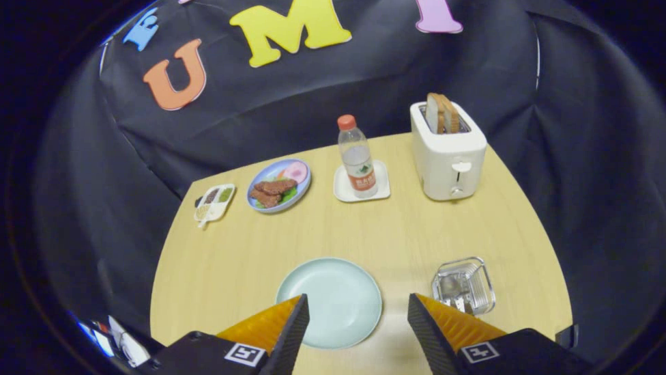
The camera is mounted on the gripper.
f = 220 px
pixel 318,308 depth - 34.8 cm
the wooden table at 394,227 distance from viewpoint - 44.2 cm
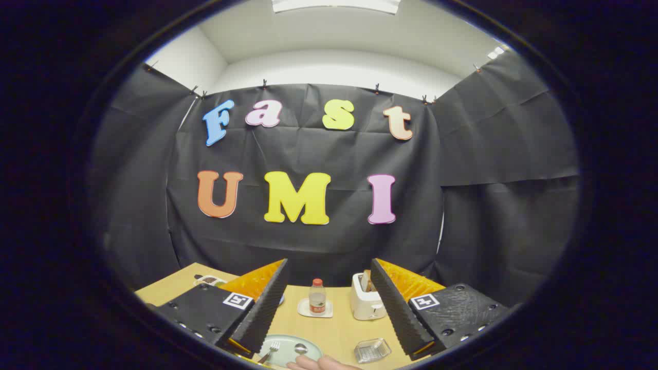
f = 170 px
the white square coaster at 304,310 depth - 47.7 cm
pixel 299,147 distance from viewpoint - 89.2 cm
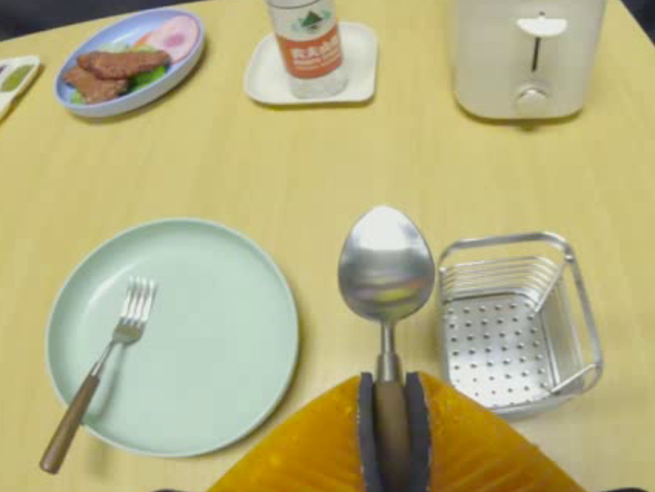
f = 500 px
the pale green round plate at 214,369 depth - 33.1 cm
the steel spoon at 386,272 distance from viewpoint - 17.5 cm
